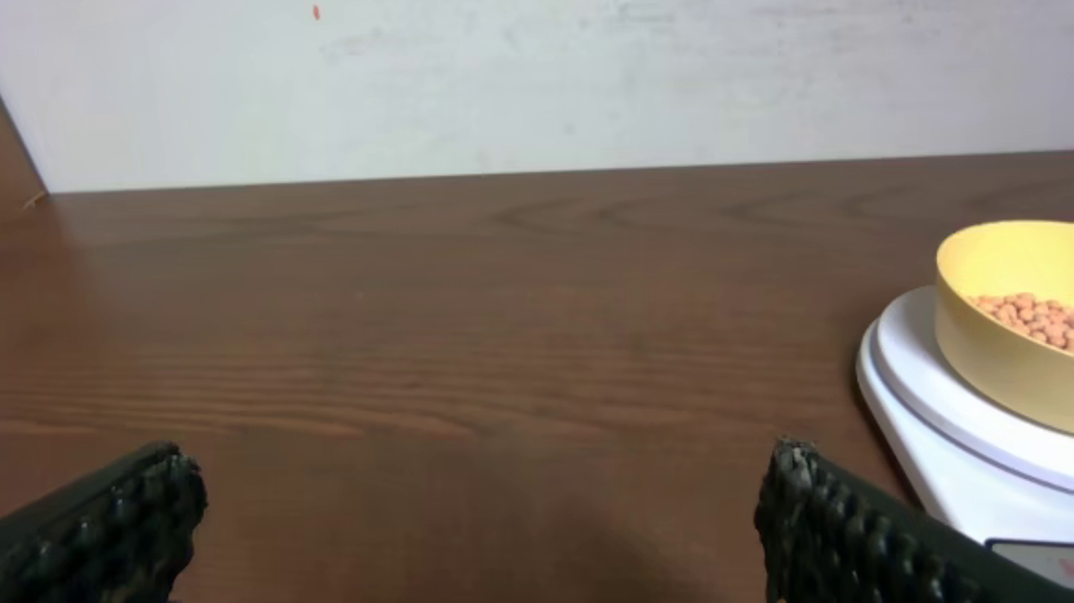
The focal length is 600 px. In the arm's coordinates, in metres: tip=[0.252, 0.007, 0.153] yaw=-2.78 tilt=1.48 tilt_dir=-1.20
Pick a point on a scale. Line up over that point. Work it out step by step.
Scale: at (986, 461)
Spot straight below the gripper: below the image
Error right in the image ≈ 0.202 m
Error up in the image ≈ 0.110 m
Image right, in the arm's axes = (cos(yaw), sin(yaw)) = (cos(-2.78), sin(-2.78)) = (-0.935, -0.354)
Image up, in the arm's axes = (-sin(yaw), cos(yaw)) = (0.354, -0.935)
Move = error right * image right + error up * image up = 0.202 * (-0.935, -0.354) + 0.110 * (0.354, -0.935) = (-0.150, -0.174) m
Target = tip + move = (0.252, 0.007) + (-0.150, -0.174) = (0.102, -0.167) m
Length of the move = sqrt((-0.150)^2 + (-0.174)^2) = 0.230 m
Lined up before moving (within 0.02 m)? 0.230 >= 0.02, so no
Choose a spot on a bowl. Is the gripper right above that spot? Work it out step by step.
Bowl: at (1006, 258)
Spot straight below the gripper: below the image
Error right in the image ≈ 0.257 m
Error up in the image ≈ 0.197 m
Image right, in the arm's axes = (cos(yaw), sin(yaw)) = (cos(-2.78), sin(-2.78)) = (-0.935, -0.354)
Image up, in the arm's axes = (-sin(yaw), cos(yaw)) = (0.354, -0.935)
Move = error right * image right + error up * image up = 0.257 * (-0.935, -0.354) + 0.197 * (0.354, -0.935) = (-0.171, -0.275) m
Target = tip + move = (0.252, 0.007) + (-0.171, -0.275) = (0.081, -0.268) m
Length of the move = sqrt((-0.171)^2 + (-0.275)^2) = 0.324 m
Lined up (within 0.02 m)? 0.324 >= 0.02, so no
